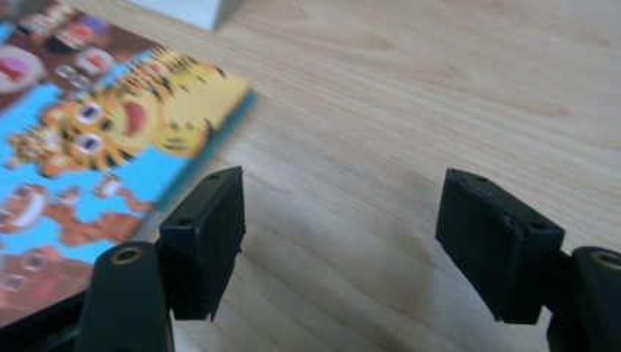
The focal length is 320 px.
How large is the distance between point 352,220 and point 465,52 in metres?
0.108

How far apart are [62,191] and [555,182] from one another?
0.183 meters

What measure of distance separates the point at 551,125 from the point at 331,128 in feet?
0.315

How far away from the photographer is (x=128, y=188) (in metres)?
0.110

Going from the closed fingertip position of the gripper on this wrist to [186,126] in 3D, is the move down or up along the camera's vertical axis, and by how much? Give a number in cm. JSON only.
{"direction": "up", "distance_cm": 2.5}

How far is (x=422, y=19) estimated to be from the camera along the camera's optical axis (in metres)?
0.169

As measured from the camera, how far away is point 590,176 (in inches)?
4.96

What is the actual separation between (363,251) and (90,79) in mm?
132

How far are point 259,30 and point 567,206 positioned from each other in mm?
158

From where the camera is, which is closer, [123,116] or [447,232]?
[447,232]

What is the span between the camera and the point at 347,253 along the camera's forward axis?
111mm

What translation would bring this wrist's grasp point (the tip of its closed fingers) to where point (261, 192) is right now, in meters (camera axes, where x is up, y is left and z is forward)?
(0.000, 0.027, 0.009)

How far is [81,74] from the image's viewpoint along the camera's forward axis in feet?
0.444

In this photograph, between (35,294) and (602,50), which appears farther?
(602,50)

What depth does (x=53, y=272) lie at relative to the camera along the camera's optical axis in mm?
97

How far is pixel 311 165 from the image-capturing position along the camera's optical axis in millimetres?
127

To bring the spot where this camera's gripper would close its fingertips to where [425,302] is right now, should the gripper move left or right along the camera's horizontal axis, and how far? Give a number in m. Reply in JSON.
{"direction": "right", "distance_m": 0.029}

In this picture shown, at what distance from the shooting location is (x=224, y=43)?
160 mm

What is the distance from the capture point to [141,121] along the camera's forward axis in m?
0.124

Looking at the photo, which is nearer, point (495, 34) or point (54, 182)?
point (54, 182)

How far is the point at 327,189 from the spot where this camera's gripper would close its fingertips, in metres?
0.010

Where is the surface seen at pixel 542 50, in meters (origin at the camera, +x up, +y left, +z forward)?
(0.063, -0.118, 0.160)

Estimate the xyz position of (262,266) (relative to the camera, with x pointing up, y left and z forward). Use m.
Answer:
(-0.031, 0.016, 0.108)

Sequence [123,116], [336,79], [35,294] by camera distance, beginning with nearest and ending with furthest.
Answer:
1. [35,294]
2. [123,116]
3. [336,79]

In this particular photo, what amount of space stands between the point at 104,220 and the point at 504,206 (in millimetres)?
117

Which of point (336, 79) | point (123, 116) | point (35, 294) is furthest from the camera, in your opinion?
point (336, 79)

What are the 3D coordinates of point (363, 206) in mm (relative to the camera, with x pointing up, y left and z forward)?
(-11, -20, 119)
